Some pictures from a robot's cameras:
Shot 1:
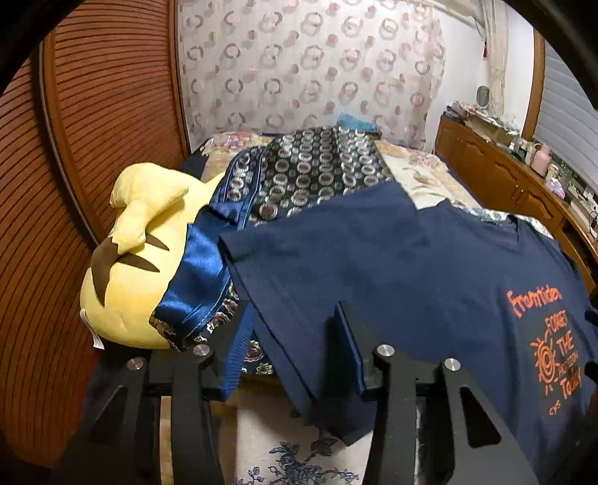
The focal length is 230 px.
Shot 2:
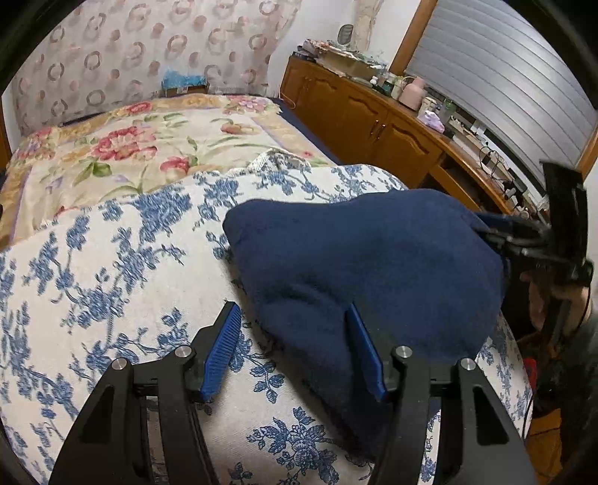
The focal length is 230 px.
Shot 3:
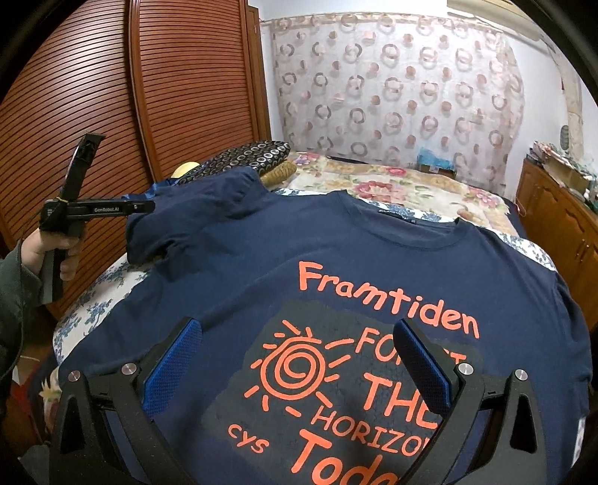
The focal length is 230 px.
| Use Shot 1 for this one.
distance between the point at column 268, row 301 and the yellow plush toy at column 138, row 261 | 274 mm |
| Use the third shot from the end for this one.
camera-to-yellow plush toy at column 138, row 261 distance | 292 mm |
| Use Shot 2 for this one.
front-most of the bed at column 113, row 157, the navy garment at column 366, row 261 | The navy garment |
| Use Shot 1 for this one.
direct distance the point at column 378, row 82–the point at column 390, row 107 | 246 mm |
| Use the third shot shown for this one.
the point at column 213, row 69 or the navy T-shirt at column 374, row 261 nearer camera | The navy T-shirt at column 374, row 261 |
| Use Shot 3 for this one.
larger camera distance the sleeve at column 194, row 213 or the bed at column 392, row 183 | The bed |
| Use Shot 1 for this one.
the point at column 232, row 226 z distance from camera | 175 mm |
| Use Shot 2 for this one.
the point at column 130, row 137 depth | 604 mm |
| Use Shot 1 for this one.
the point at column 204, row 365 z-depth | 67 mm |
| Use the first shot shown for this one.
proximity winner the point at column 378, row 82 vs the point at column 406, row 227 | The point at column 406, row 227 |
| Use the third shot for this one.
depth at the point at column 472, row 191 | 1015 mm |
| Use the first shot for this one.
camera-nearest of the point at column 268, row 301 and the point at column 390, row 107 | The point at column 268, row 301 |
